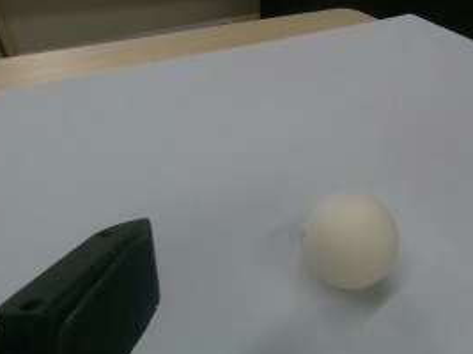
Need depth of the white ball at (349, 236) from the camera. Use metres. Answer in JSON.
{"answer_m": 0.145}
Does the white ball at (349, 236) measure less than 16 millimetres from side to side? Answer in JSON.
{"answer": false}
